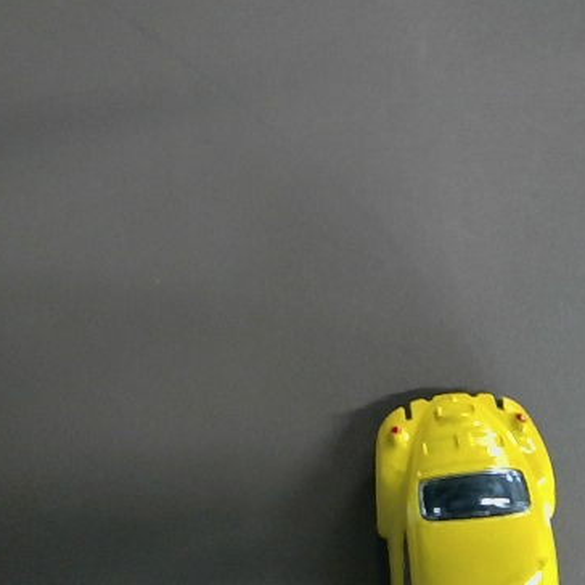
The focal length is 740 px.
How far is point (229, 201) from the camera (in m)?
0.21
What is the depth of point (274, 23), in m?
0.20
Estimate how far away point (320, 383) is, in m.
0.21
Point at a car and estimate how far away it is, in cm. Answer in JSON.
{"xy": [466, 500], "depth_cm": 18.1}
